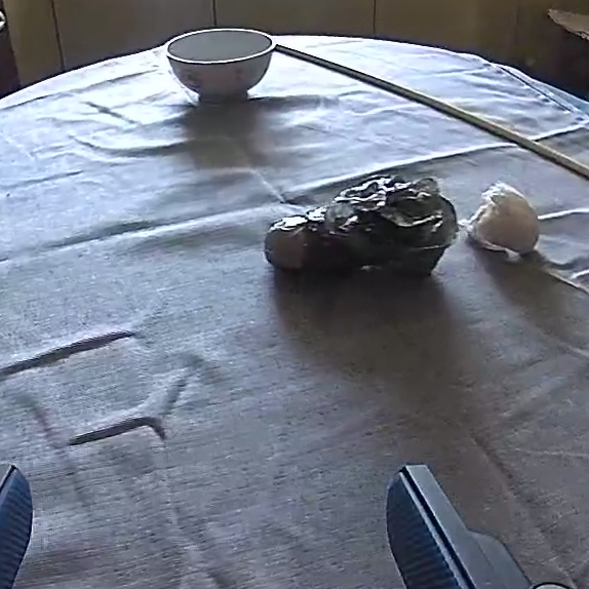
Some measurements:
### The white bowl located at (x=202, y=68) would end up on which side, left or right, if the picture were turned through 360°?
left

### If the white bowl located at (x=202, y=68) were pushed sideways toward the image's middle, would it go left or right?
right

